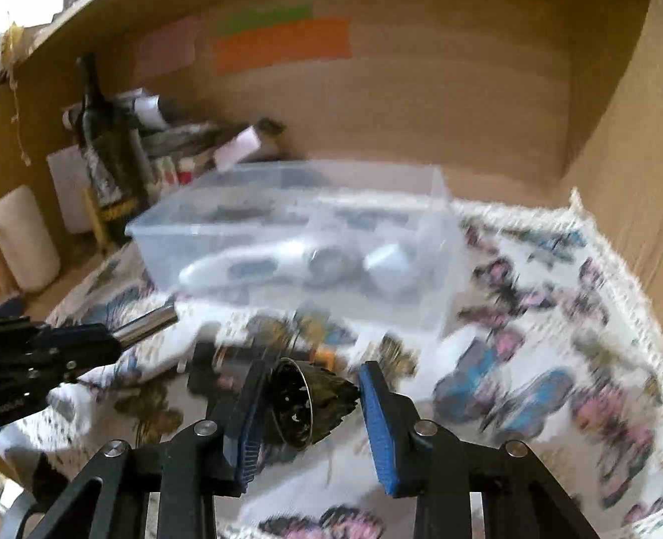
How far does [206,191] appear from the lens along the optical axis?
32.8cm

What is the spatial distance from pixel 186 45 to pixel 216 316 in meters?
0.446

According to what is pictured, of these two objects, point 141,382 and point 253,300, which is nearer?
point 141,382

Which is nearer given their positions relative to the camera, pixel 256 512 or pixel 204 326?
pixel 256 512

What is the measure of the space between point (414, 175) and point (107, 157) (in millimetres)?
370

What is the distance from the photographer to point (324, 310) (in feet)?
0.723

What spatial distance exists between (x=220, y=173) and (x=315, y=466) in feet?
1.072

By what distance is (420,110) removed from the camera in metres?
0.370

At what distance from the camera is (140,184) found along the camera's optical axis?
14.21 inches

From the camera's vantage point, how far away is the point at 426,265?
0.176m

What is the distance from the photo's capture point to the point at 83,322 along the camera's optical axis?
0.734ft

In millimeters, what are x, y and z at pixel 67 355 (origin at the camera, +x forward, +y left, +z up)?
(119, 146, -44)

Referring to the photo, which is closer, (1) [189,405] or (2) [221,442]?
(2) [221,442]

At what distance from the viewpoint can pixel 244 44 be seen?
355 mm

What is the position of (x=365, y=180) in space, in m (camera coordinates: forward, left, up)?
(0.319, -0.037, 0.095)

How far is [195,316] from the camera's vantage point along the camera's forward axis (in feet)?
0.758

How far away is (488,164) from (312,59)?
28.7 cm

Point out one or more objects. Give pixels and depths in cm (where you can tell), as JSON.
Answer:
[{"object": "white mug", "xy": [22, 239]}, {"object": "dark bottle", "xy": [107, 144], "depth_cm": 29.0}, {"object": "box", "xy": [421, 289], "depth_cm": 18.8}]
